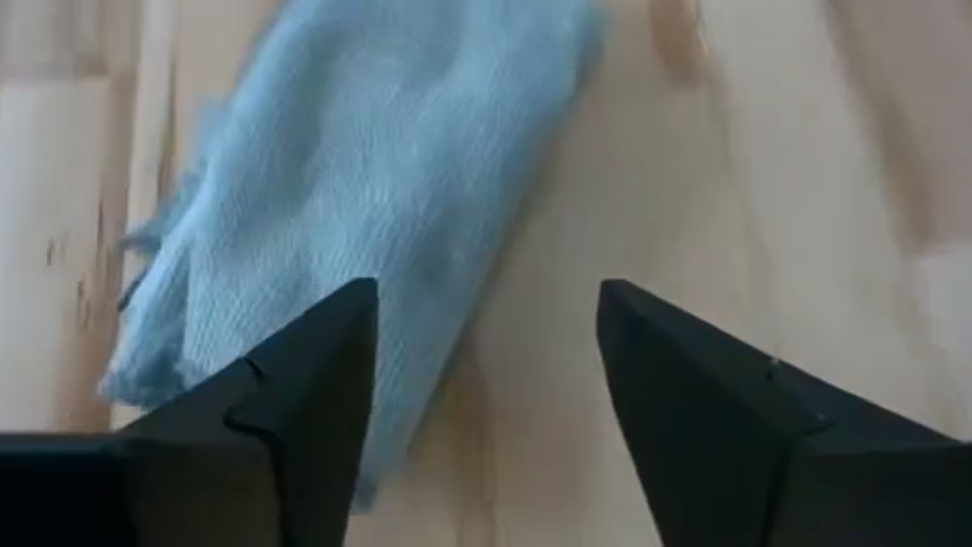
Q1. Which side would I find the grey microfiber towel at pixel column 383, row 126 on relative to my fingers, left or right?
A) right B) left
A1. B

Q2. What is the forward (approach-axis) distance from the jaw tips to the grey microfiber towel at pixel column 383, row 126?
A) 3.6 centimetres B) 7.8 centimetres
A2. B

